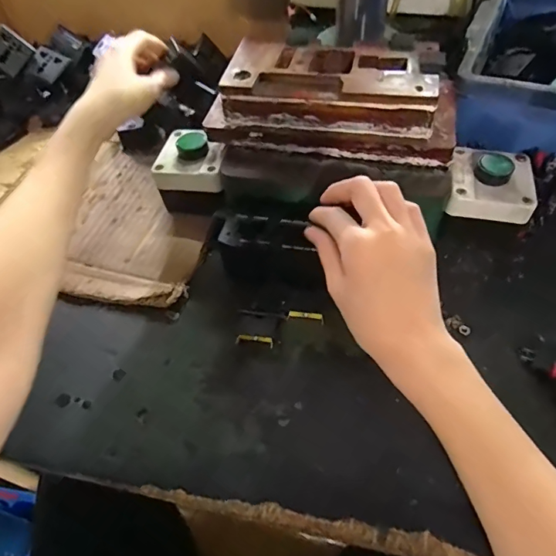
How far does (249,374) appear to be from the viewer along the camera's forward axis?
1.125ft

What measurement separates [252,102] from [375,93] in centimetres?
10.2

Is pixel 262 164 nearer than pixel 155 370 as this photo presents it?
No

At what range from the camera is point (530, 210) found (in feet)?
1.17

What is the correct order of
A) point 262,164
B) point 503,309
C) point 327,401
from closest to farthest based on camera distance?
point 327,401
point 503,309
point 262,164

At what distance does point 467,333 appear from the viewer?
349mm

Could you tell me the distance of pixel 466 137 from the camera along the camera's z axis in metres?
0.42

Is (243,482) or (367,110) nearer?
(243,482)

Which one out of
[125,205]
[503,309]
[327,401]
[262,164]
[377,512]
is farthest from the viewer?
[125,205]

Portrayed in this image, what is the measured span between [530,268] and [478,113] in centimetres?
14.7

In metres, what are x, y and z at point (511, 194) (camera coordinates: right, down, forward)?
(0.190, -0.068, 0.362)

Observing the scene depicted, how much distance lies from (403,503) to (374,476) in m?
0.02

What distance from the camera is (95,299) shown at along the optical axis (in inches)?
15.14

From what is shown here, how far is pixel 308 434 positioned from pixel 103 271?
0.764 feet

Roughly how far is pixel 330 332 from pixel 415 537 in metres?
0.15

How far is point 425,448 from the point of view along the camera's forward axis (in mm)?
301

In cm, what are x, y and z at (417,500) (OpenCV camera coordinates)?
(8.9, 14.2, 28.5)

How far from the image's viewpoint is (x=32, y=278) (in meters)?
0.28

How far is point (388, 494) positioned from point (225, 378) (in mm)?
140

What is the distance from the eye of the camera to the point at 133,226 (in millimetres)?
438

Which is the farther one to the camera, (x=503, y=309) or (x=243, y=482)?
(x=503, y=309)

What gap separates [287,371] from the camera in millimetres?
342

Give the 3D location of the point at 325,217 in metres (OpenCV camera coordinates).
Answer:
(0.033, -0.042, 0.308)
